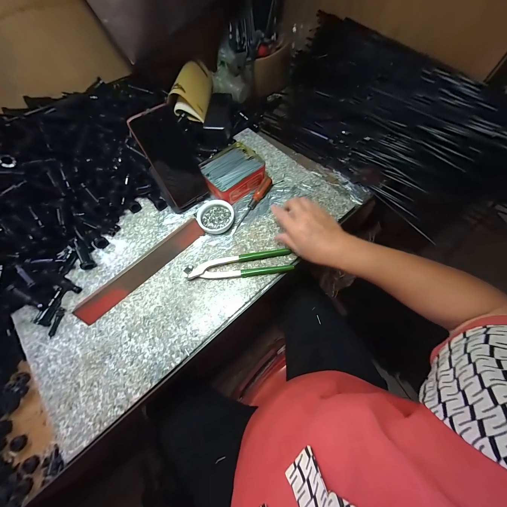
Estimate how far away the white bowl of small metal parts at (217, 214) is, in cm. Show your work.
Endpoints: (195, 217), (234, 217)
Real size ≈ 7.9 cm
Size in pixels = 234 - 195 = 39 px
Focal length ≈ 220 px
Distance from the camera = focal length × real size / size in pixels = 220 × 7.9 / 39 = 44.6 cm
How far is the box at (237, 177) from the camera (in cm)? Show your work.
Endpoints: (211, 193), (263, 160)
Real size ≈ 13.7 cm
Size in pixels = √((263 - 211)² + (193 - 160)²) = 62 px
Distance from the camera = focal length × real size / size in pixels = 220 × 13.7 / 62 = 48.6 cm
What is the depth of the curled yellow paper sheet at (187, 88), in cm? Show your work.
Endpoints: (192, 60), (177, 115)
Real size ≈ 14.1 cm
Size in pixels = √((192 - 177)² + (115 - 60)²) = 57 px
Distance from the camera = focal length × real size / size in pixels = 220 × 14.1 / 57 = 54.4 cm
